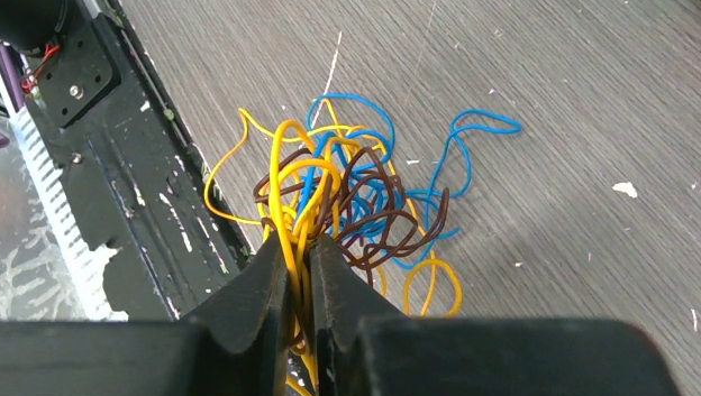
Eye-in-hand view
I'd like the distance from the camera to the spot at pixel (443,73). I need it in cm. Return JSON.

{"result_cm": 28.4}

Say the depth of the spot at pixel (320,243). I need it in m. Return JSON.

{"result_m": 0.129}

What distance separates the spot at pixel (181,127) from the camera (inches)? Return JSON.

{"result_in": 13.7}

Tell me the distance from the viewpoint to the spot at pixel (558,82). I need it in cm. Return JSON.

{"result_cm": 26.4}

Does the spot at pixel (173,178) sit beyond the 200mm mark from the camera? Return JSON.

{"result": true}

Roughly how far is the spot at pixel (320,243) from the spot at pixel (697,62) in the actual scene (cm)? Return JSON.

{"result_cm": 22.4}

